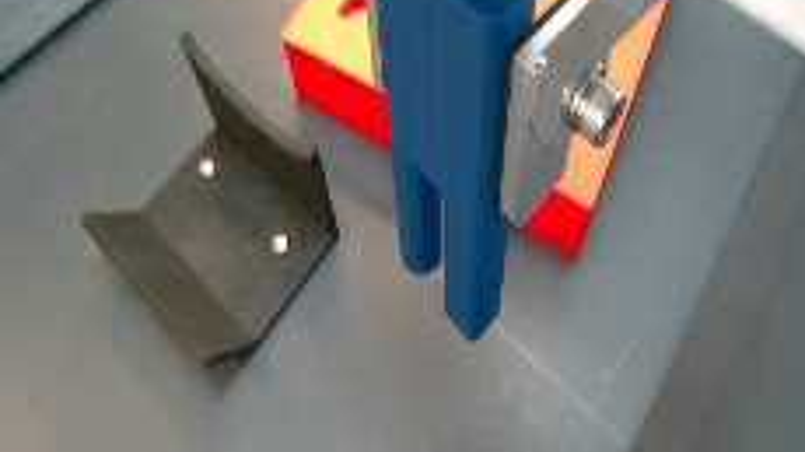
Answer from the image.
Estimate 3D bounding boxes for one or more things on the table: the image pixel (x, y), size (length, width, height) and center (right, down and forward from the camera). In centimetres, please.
1. black metal bracket: [229, 240], [11.9, 10.4, 5.9], [-12.1, -0.4, 35.5] cm

